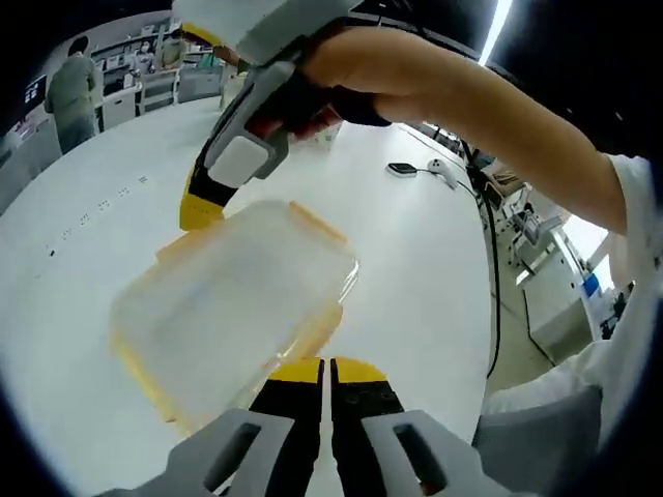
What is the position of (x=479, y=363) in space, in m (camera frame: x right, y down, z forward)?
(0.202, 0.144, 0.216)

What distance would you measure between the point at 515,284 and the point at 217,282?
9.586 ft

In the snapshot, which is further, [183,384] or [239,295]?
[239,295]

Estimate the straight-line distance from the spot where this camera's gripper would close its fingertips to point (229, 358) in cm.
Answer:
9.4

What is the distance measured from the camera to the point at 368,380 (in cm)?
8.4

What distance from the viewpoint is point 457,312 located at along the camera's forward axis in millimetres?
266

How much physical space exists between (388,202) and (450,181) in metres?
0.405

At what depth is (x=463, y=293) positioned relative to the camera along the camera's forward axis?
0.968 ft

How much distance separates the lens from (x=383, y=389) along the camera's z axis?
0.249 feet

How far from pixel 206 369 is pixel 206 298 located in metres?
0.068

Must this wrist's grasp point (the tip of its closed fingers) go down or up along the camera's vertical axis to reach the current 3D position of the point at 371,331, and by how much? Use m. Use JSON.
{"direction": "down", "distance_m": 0.027}

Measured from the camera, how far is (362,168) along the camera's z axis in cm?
47.3

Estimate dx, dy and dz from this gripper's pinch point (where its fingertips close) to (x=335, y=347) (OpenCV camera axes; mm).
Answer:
(9, 34, 68)

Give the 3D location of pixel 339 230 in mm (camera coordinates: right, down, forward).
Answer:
(16, -36, 303)

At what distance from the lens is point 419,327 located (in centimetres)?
23.2

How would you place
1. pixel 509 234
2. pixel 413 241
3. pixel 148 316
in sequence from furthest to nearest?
pixel 509 234
pixel 413 241
pixel 148 316

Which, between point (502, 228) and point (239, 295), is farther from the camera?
point (502, 228)

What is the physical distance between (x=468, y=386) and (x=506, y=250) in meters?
3.202

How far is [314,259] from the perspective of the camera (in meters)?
0.256

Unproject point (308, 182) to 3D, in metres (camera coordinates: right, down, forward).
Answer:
(-0.034, -0.127, 0.361)

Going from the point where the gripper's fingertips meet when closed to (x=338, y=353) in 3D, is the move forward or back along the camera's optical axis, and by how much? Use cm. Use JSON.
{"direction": "forward", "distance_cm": 6.5}

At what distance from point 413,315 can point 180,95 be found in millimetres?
2877

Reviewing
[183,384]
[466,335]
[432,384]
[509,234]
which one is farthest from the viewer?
[509,234]

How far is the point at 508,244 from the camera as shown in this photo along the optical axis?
2.444 meters

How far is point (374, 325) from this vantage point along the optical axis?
220mm

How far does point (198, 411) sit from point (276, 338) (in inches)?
3.91

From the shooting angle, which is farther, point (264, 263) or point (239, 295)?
point (264, 263)
